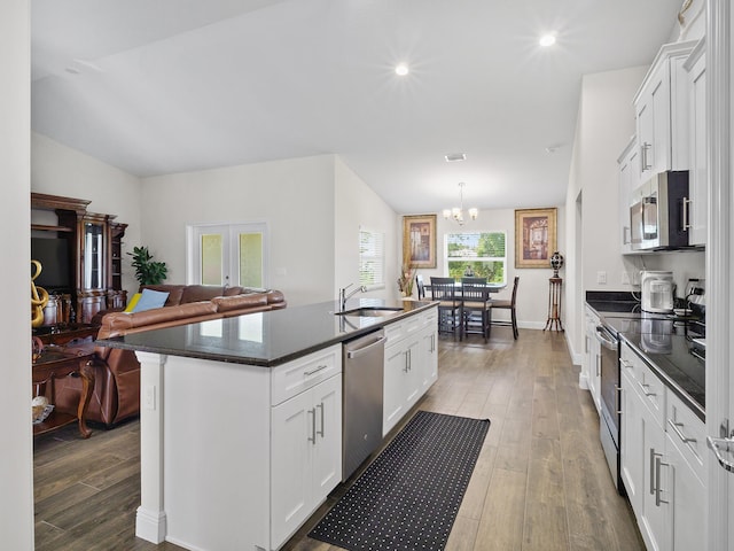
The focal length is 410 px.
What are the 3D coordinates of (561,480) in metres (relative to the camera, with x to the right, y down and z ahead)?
(1.13, 1.19, 2.35)

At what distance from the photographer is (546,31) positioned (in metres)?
3.41

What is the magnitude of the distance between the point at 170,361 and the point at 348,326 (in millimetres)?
952

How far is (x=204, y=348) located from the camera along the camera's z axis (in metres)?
1.73

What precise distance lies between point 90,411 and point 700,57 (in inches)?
171

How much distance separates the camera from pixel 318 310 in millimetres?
3137

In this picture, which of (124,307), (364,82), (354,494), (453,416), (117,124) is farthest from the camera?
(124,307)

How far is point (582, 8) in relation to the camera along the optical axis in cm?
313

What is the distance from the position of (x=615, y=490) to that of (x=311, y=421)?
1.73m

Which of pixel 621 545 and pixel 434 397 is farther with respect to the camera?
pixel 434 397

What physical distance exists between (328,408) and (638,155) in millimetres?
2779

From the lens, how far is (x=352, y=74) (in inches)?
166

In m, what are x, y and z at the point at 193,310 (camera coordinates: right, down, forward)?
(-1.43, 0.29, 3.34)

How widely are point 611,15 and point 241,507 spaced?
4.12 meters

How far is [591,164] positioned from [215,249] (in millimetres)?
5967

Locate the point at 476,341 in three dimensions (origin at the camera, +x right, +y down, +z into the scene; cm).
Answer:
(176, 106, 652)

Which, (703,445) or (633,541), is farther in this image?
(633,541)

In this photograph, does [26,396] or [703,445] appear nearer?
[26,396]

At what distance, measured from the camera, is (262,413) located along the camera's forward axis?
1588 mm

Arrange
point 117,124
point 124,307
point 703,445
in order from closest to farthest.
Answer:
point 703,445
point 117,124
point 124,307

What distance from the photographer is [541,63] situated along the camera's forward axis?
384 cm

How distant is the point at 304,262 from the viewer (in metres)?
6.31

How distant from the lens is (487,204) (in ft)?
26.3
